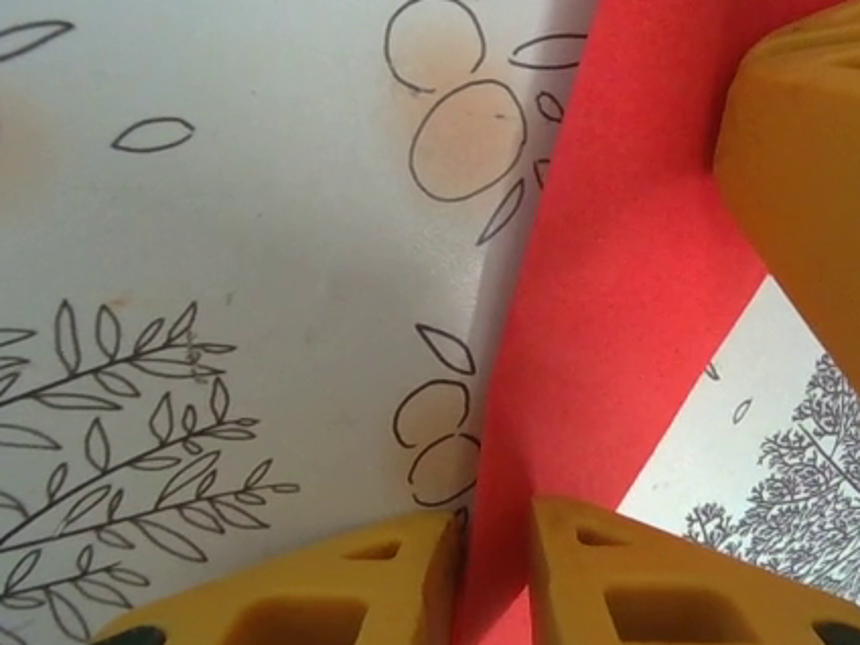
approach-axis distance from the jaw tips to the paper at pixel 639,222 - 0.010 m
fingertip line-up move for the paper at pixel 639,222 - 0.017 m right and 0.036 m up
